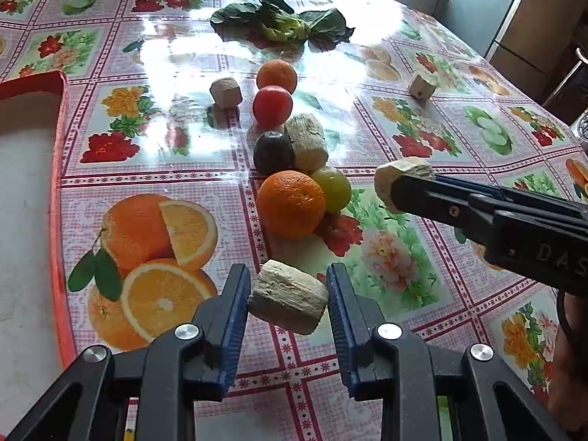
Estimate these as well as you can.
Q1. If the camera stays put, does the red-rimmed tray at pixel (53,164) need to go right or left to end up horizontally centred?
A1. right

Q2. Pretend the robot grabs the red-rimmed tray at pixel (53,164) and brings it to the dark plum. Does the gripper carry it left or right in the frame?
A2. right

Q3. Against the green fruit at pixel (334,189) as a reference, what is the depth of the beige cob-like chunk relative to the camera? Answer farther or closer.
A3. closer

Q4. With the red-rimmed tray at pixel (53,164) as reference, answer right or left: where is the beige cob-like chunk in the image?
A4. right

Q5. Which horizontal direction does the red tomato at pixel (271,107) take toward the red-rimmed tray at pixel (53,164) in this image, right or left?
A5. left

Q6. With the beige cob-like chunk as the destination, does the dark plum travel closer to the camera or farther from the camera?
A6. closer

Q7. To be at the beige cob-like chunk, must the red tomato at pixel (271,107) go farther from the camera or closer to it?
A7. closer

